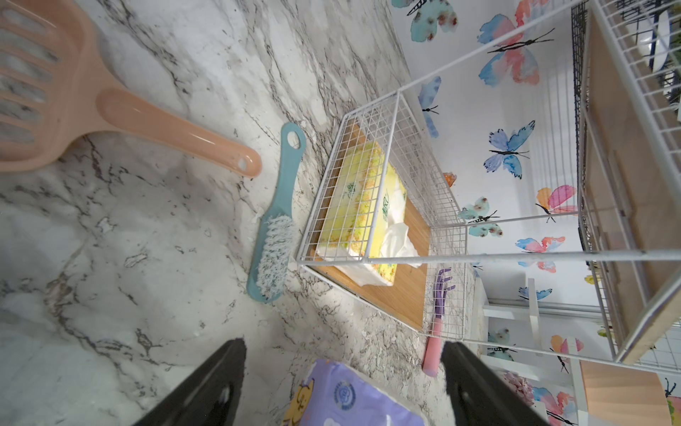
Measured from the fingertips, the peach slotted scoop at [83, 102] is 17 centimetres away.
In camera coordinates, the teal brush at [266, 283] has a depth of 19 centimetres.
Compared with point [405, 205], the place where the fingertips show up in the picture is lower.
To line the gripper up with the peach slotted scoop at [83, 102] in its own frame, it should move 13 centimetres to the left and 8 centimetres up.
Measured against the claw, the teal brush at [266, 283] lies left.
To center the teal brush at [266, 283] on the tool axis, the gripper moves 6 centimetres to the left and 4 centimetres down.
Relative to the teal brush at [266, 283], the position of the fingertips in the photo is lower.
